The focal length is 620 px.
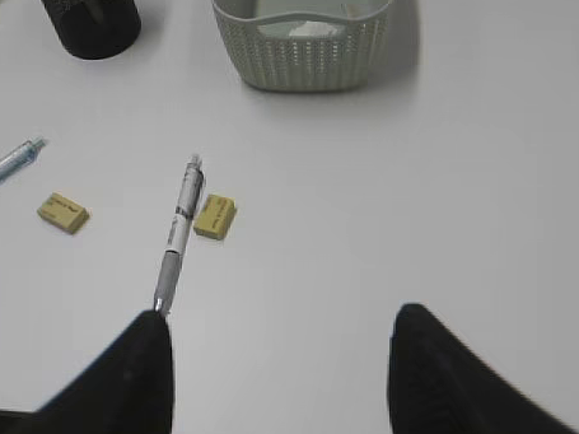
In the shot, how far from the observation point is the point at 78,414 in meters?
0.082

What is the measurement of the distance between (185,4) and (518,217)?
369 mm

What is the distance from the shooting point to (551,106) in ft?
1.708

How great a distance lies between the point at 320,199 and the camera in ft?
1.591

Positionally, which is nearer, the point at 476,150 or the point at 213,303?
the point at 213,303

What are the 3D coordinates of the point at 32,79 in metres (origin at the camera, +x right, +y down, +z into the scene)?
(-0.231, -0.123, 0.566)

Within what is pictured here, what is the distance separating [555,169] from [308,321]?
22.9 cm

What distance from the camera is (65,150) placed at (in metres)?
0.522

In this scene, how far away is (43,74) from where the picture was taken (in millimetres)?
569

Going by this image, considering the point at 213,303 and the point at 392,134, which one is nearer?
the point at 213,303

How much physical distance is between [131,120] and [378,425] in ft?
1.054

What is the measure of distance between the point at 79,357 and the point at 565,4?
51.4 centimetres

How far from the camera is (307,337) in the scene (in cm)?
42.5

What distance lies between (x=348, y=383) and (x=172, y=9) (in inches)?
15.65

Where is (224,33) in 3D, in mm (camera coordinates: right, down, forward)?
(-51, -144, 495)

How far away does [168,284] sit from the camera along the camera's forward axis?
1.458 feet

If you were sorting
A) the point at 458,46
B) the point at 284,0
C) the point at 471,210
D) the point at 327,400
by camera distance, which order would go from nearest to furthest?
the point at 327,400, the point at 471,210, the point at 458,46, the point at 284,0

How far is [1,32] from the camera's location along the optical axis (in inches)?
23.61

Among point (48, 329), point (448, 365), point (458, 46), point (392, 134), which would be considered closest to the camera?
point (448, 365)

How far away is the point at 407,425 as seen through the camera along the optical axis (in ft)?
0.353

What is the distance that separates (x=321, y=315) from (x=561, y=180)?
0.216 metres

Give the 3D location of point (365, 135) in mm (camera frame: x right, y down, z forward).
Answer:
(63, -67, 516)

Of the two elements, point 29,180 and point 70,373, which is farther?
point 29,180
